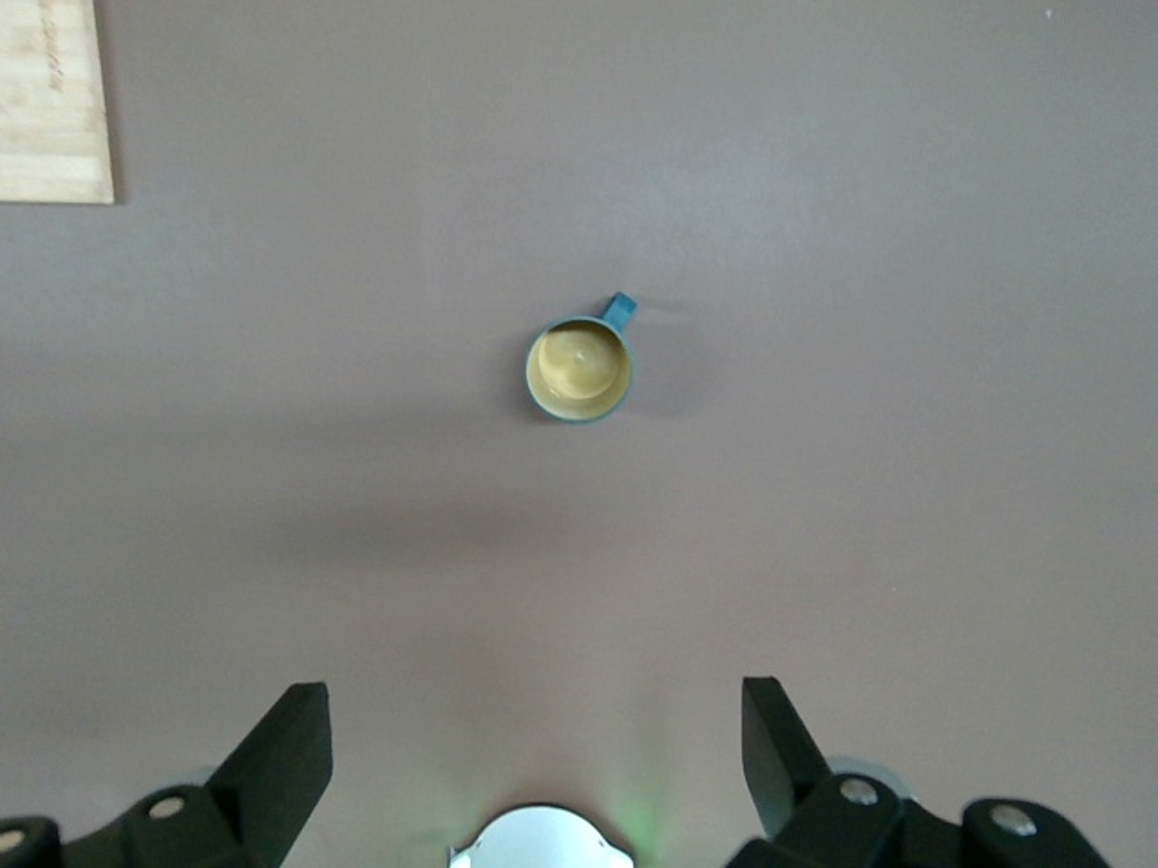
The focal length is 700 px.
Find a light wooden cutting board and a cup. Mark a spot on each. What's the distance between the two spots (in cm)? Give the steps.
Light wooden cutting board: pixel (55, 131), depth: about 58.1 cm
Cup: pixel (581, 362), depth: about 60.6 cm
Difference across the image: about 48.1 cm
Depth difference = 60.6 - 58.1 = 2.5 cm
Distance = sqrt(difference across the image^2 + depth difference^2) = sqrt(48.1^2 + 2.5^2) = 48.2 cm
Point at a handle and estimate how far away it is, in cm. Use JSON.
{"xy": [621, 306], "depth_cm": 57.7}
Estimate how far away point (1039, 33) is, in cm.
55.4
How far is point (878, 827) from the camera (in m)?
0.096
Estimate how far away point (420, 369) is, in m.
0.621
